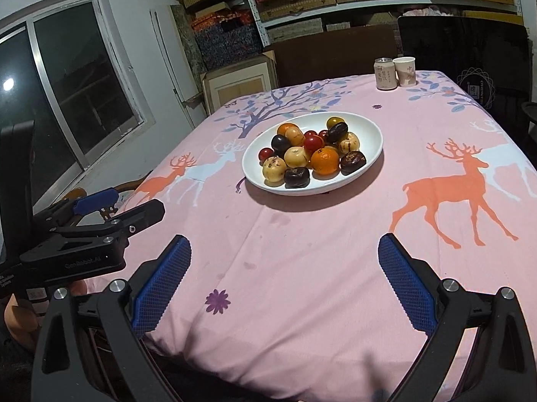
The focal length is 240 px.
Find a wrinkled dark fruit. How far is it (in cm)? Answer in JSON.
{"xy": [337, 132], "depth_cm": 38.5}
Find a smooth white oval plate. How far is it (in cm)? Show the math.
Position in the image: (367, 132)
Edges: (243, 172), (382, 135)
Apparent span = sqrt((382 - 243)**2 + (172 - 135)**2) = 144 px
Actual span ~ 25.3 cm
Depth = focal length * actual span / apparent span = 240 * 25.3 / 144 = 42.2 cm
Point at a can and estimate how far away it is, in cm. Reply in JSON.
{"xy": [384, 66], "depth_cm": 59.3}
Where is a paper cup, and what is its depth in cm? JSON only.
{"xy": [405, 64], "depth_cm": 57.4}
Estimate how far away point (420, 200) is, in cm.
28.4
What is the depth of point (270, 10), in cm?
133.6
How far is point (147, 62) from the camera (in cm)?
133.3
